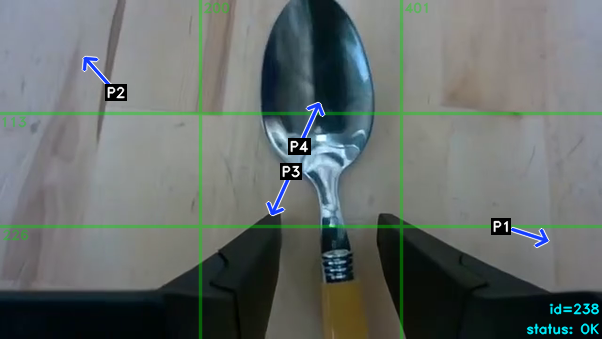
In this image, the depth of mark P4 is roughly 0.105 m.
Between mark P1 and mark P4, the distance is 0.101 m.
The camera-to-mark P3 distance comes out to 0.106 m.
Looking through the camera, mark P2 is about 0.114 m away.
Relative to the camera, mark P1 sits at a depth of 0.115 m.
